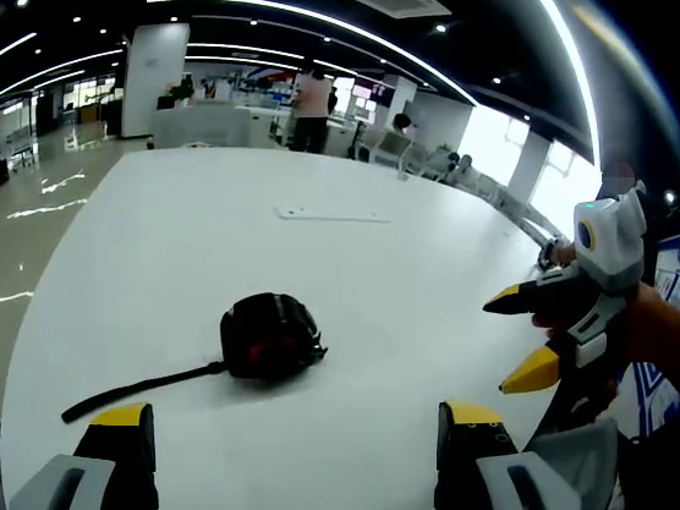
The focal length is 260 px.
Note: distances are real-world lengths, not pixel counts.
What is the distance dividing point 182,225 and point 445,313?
0.491 m

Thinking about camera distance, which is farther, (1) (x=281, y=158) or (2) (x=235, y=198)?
(1) (x=281, y=158)

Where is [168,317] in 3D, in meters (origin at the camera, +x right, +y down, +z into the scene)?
(-0.198, 0.069, 0.246)

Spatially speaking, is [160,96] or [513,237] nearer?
[513,237]

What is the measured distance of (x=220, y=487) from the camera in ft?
0.423

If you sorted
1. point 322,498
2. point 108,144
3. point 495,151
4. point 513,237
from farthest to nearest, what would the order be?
point 495,151
point 108,144
point 513,237
point 322,498

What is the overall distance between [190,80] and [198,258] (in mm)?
6179

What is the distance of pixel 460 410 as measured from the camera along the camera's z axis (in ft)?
0.291

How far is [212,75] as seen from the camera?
435.2 centimetres

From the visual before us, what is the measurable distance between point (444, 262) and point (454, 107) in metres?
7.288

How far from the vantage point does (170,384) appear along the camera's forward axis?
18.7 cm

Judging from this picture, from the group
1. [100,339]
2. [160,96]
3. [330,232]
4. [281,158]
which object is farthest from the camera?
[160,96]

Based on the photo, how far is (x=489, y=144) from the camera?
5.215 meters

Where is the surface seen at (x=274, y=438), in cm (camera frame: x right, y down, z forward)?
(-5.5, 16.3, 18.4)

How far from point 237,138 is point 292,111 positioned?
7.816ft

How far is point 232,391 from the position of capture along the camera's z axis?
0.683 ft

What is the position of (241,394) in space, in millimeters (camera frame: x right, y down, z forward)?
(-92, 133, 210)

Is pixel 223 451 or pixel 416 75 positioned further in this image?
pixel 416 75

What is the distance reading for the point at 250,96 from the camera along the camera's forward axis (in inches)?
184.90

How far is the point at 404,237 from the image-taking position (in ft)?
2.050

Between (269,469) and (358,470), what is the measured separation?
8.3 cm

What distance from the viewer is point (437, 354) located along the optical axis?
33.6cm

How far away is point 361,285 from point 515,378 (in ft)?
0.932
